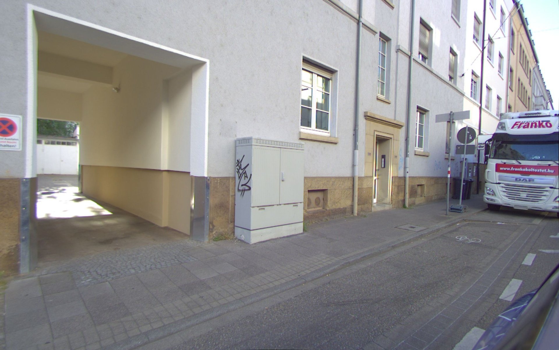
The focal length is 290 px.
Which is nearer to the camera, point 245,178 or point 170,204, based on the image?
point 245,178

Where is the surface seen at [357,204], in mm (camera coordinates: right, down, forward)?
(2323, 897, 8234)

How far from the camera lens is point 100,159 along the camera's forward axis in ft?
33.1

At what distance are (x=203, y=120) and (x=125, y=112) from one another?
4.16 metres

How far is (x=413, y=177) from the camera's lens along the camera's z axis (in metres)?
11.2

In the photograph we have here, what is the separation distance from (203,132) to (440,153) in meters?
12.1

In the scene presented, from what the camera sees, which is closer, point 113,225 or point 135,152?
point 113,225

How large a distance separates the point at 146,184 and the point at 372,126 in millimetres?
6658

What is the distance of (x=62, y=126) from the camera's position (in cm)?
3707

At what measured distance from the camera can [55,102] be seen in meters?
11.8

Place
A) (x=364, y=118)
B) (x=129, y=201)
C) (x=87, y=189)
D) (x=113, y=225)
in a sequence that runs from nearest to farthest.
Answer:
(x=113, y=225) → (x=129, y=201) → (x=364, y=118) → (x=87, y=189)

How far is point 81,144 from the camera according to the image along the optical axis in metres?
12.4

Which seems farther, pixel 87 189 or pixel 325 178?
pixel 87 189

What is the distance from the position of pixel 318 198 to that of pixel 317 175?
27.8 inches

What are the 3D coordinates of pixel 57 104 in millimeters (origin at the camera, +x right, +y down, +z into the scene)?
(-8953, -2642, 11877)

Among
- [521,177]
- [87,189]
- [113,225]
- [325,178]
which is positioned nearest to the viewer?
[113,225]

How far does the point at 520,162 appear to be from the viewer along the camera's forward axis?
33.3ft

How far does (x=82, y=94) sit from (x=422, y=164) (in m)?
14.6

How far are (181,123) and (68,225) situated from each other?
3.16 meters

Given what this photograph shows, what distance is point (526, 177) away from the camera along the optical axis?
32.9 feet

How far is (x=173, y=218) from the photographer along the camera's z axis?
6177 millimetres

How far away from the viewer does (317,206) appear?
7.44 m

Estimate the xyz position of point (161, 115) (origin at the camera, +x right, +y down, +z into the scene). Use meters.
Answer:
(-2.45, -1.15, 6.18)
